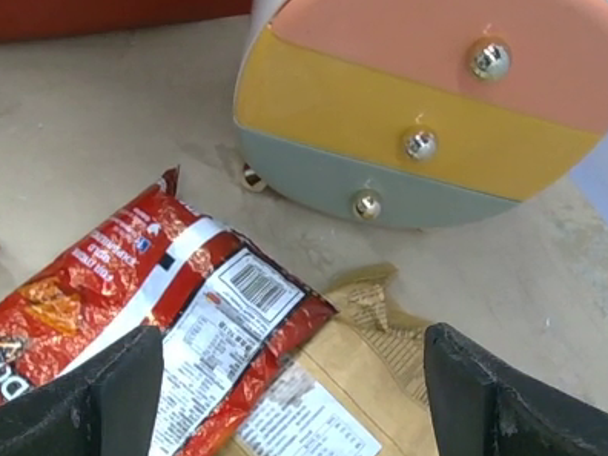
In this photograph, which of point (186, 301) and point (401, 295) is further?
point (401, 295)

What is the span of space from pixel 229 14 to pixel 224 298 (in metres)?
0.300

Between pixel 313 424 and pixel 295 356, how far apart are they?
44mm

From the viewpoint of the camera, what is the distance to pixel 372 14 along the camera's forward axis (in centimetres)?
31.1

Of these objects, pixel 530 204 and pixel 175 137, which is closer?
pixel 175 137

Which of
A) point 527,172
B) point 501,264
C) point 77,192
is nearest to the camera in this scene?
point 527,172

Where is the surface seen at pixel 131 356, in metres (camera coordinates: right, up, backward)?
(-0.035, -0.026, -0.120)

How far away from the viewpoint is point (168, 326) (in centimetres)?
38.1

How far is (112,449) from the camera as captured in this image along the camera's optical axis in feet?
0.346

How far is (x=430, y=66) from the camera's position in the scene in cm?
33.6

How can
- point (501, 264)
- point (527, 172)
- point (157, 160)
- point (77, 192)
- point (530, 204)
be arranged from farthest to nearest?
point (530, 204), point (501, 264), point (157, 160), point (77, 192), point (527, 172)

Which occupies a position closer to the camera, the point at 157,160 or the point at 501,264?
the point at 157,160

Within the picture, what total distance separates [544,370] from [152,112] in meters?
0.387

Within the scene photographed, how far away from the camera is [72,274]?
15.10 inches

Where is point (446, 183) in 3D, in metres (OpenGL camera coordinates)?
(0.099, 0.031, -0.426)

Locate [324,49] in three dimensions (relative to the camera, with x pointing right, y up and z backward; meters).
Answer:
(0.011, 0.095, -0.333)

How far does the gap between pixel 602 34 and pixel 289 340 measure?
242 mm

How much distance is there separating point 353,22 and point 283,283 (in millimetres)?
168

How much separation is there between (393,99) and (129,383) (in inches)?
10.89

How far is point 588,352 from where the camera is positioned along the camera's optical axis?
1.718 feet

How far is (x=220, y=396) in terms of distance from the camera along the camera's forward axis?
36.3 centimetres

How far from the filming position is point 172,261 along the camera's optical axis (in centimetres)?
38.5

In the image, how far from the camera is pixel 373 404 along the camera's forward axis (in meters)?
0.383
